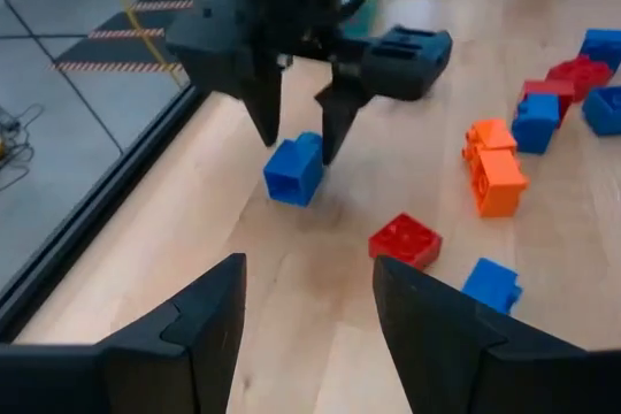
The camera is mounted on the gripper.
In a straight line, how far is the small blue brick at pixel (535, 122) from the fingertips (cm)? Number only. 24.6
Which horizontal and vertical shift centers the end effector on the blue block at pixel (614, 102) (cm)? right by 23.7 and up by 3.7
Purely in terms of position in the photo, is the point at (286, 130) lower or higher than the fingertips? higher
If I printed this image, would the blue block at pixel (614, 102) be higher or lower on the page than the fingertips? higher
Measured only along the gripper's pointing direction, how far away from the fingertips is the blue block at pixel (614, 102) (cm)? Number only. 18.7
